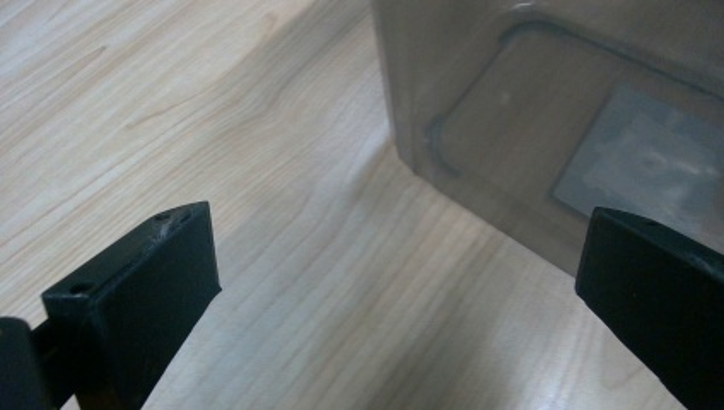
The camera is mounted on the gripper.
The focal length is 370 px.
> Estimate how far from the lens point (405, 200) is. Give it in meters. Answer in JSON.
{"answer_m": 0.157}
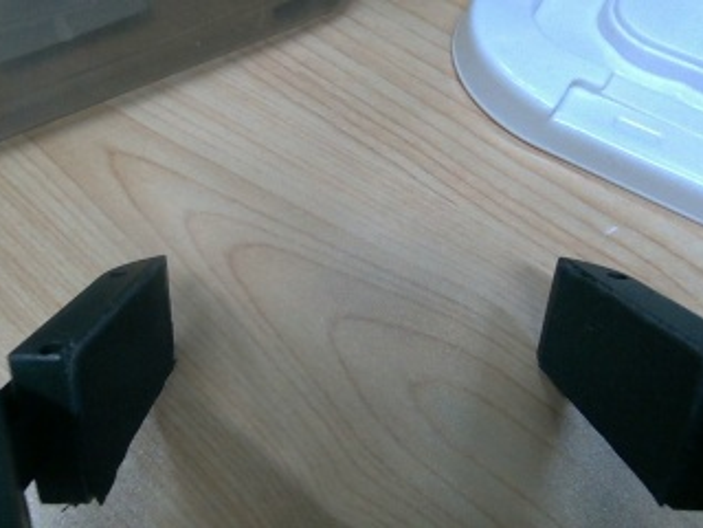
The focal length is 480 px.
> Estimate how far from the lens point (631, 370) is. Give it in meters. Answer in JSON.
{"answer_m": 0.073}
